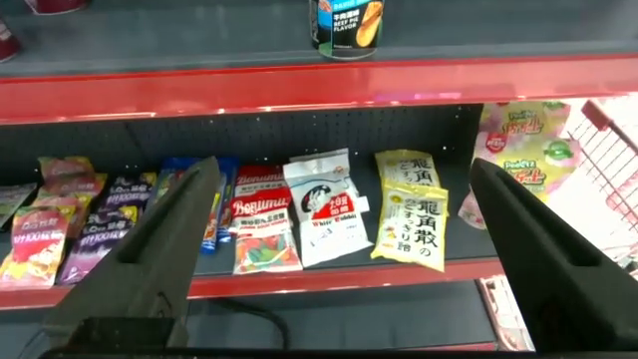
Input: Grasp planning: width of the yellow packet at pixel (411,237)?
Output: 12.5 cm
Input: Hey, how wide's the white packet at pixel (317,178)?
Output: 12.1 cm
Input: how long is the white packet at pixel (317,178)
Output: 20.7 cm
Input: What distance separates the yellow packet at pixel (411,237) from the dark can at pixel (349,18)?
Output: 45.3 cm
